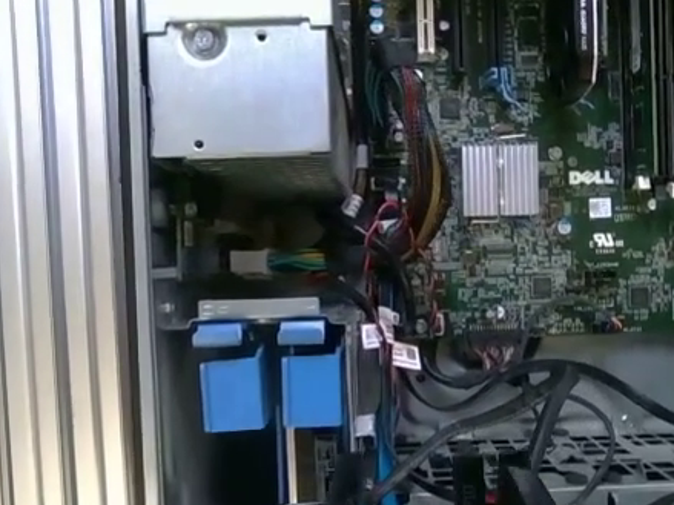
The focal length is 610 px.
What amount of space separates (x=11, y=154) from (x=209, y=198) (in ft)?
0.641

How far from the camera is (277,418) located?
23.9 centimetres

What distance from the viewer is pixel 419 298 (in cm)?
35.2

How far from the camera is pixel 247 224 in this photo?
1.010ft

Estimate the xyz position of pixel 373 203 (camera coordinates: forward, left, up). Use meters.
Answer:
(0.352, -0.021, 0.028)

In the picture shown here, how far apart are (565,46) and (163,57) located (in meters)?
0.193

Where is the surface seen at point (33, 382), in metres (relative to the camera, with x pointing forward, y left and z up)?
(0.373, 0.182, -0.079)

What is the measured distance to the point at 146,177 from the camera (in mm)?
218

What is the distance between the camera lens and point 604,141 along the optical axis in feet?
1.145

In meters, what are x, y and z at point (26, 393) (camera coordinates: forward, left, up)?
(0.373, 0.186, -0.085)

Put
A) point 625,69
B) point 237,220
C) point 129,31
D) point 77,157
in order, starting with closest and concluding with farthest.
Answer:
1. point 129,31
2. point 237,220
3. point 625,69
4. point 77,157

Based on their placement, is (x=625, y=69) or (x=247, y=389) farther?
(x=625, y=69)

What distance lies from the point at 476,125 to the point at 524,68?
0.142 ft

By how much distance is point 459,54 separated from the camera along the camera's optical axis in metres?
0.346

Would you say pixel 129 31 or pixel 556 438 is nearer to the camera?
pixel 129 31

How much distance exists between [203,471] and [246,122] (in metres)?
0.154

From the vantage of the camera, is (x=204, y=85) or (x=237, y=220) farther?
(x=237, y=220)

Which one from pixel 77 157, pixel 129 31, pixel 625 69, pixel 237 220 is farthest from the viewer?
pixel 77 157

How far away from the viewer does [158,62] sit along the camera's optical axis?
0.217 metres

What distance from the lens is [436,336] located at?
1.153 feet

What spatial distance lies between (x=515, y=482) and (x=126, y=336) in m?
0.298

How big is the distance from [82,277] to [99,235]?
1.06 inches

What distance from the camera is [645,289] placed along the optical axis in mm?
347
